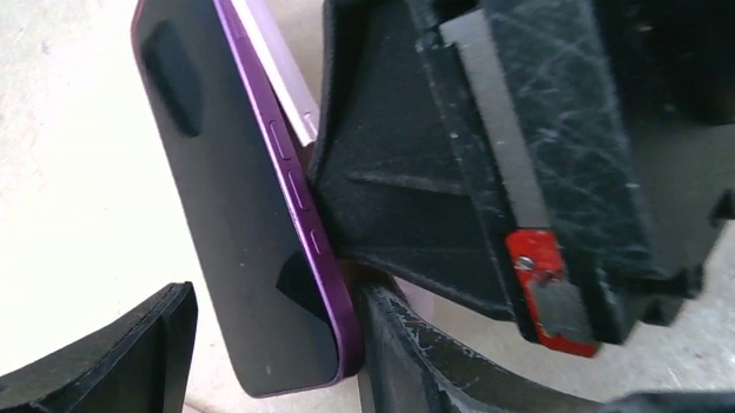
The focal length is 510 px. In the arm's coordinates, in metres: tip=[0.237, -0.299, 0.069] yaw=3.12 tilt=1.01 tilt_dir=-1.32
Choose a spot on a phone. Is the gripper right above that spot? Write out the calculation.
Phone: at (237, 225)
Spot straight below the gripper: (275, 291)
Offset right in the image ~ -0.013 m
Offset up in the image ~ 0.020 m
Image right, in the arm's axes = (cos(yaw), sin(yaw)) = (cos(3.12), sin(3.12)) = (-1.000, 0.022)
Image up, in the arm's axes = (-sin(yaw), cos(yaw)) = (-0.022, -1.000)
Move = offset right * image right + offset up * image up = -0.013 * (-1.000, 0.022) + 0.020 * (-0.022, -1.000) = (0.013, -0.020) m
New position = tip + move = (0.237, -0.299) + (0.013, -0.020) = (0.250, -0.319) m
Distance to move = sqrt(0.013**2 + (-0.020)**2) = 0.024 m
Lined up (within 0.02 m)? 0.024 >= 0.02, so no
